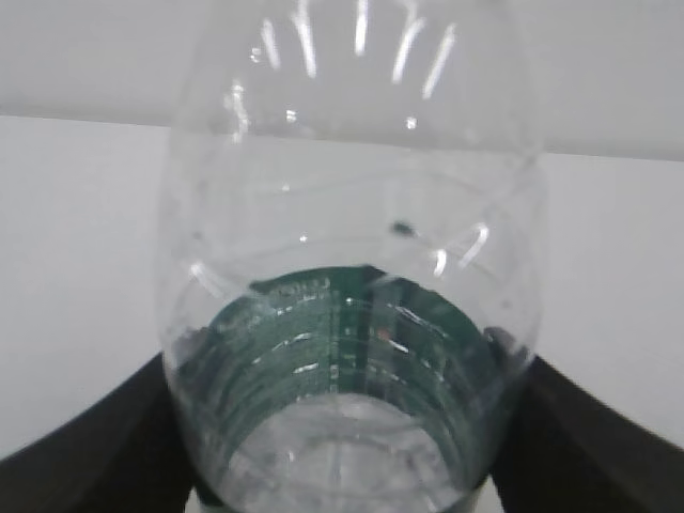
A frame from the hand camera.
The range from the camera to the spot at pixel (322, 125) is 36 centimeters.
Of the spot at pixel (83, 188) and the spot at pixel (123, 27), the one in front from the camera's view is the spot at pixel (83, 188).
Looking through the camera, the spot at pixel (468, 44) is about 34 centimeters away.
